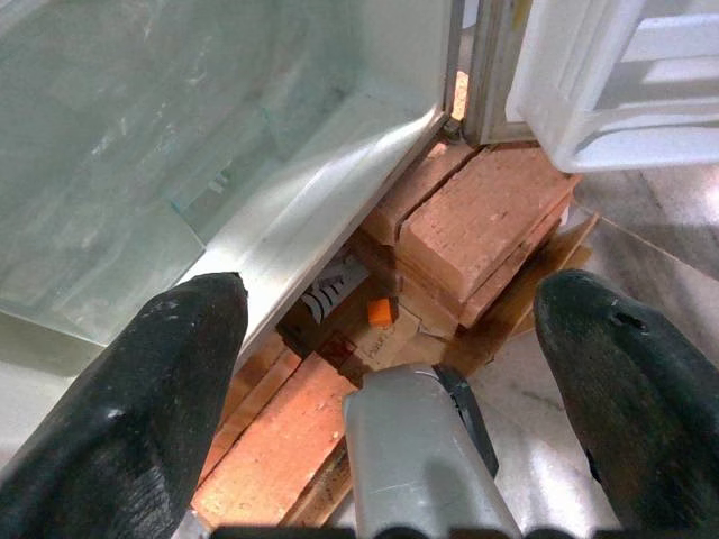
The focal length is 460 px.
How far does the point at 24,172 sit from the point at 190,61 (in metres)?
0.12

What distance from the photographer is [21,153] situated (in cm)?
24.0

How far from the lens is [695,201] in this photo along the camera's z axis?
2.207 feet

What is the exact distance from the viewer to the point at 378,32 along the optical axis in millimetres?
402

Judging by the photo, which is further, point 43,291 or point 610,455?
point 43,291

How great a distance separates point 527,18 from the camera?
31.8cm

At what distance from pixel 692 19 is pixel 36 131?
0.35 meters

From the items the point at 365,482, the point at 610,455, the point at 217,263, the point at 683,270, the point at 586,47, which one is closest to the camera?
the point at 610,455

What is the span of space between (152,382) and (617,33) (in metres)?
0.28

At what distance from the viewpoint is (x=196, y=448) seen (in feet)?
0.25

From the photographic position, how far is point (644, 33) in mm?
242

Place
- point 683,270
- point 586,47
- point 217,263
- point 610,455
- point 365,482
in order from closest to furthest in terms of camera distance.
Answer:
point 610,455, point 365,482, point 586,47, point 217,263, point 683,270

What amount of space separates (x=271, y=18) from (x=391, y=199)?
0.20 meters

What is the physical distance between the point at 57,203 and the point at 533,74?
0.34m

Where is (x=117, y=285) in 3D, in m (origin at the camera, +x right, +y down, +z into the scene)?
(-0.182, 0.011, 0.339)

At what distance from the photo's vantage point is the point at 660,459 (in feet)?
0.21

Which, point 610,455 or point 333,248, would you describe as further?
point 333,248

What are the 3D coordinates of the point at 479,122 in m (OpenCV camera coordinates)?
(0.108, -0.137, 0.426)

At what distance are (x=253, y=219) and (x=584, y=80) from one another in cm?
27.2

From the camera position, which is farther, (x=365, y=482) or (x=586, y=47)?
(x=586, y=47)

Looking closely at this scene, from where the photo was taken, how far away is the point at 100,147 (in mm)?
275

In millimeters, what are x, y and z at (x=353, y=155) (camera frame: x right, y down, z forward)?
(-9, -106, 424)

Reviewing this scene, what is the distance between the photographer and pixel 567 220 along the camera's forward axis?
0.65 m
